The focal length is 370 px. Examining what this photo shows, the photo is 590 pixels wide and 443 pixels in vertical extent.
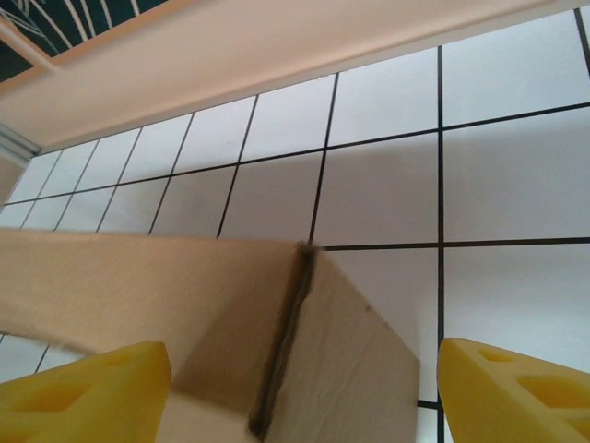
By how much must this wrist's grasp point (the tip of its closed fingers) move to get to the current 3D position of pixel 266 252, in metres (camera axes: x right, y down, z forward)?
(-0.010, -0.027, 0.011)

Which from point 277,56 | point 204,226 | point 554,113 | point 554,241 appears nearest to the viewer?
point 554,241

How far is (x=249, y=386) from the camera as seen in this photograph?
8.7 cm

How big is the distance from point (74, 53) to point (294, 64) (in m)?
0.296

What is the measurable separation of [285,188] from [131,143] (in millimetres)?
295

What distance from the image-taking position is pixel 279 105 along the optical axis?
1.298 ft

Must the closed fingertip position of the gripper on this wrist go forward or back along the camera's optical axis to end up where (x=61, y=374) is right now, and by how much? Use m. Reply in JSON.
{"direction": "back", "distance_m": 0.020}

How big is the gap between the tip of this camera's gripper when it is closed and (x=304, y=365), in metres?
0.004

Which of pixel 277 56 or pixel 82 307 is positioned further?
pixel 277 56

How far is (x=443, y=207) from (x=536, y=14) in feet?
0.621

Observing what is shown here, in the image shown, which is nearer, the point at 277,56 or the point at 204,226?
the point at 204,226

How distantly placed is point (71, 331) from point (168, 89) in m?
0.444

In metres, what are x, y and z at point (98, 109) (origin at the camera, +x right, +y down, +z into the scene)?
(-0.308, -0.181, 0.565)

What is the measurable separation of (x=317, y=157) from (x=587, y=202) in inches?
7.93

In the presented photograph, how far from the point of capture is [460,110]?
288 mm

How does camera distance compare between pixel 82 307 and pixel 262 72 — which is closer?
pixel 82 307

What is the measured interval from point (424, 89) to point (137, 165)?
36.0 cm

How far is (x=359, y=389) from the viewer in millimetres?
130

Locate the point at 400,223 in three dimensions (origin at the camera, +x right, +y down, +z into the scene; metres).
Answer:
(0.078, -0.001, 0.268)

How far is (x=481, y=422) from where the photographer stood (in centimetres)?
7.2

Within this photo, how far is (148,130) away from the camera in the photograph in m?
0.505

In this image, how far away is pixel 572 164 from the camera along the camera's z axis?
231 mm

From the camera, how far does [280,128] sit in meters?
0.378

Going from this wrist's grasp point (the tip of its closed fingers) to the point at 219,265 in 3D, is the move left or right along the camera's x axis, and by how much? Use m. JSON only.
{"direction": "left", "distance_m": 0.025}

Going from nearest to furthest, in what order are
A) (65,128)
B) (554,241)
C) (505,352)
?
(505,352), (554,241), (65,128)

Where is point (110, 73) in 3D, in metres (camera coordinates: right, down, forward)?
(-0.252, -0.207, 0.493)

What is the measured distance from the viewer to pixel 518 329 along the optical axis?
204 millimetres
